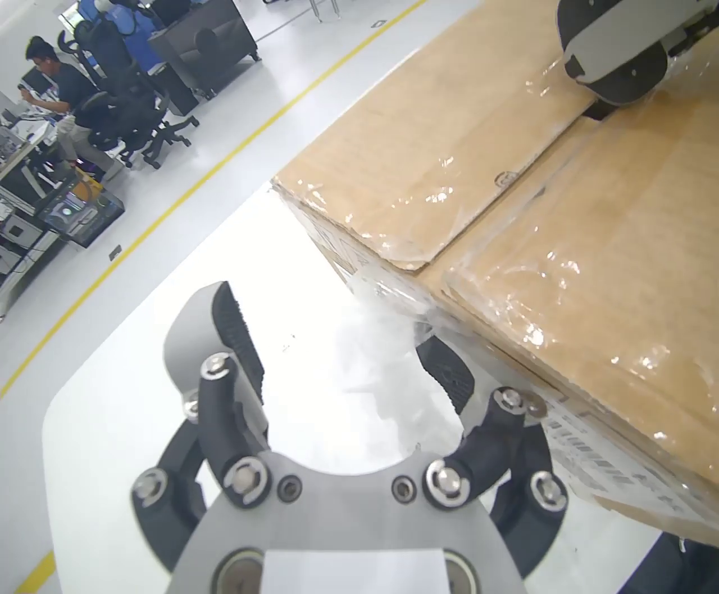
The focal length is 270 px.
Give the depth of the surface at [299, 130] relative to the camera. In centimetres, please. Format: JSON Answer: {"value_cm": 183.8}
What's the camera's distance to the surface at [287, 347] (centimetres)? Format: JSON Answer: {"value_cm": 30.6}
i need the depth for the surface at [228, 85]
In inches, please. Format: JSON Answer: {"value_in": 112.7}
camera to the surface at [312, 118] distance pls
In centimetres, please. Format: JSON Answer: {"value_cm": 185.2}
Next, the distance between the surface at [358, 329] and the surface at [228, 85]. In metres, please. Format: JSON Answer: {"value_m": 3.798}
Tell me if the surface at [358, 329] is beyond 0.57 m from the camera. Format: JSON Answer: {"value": false}
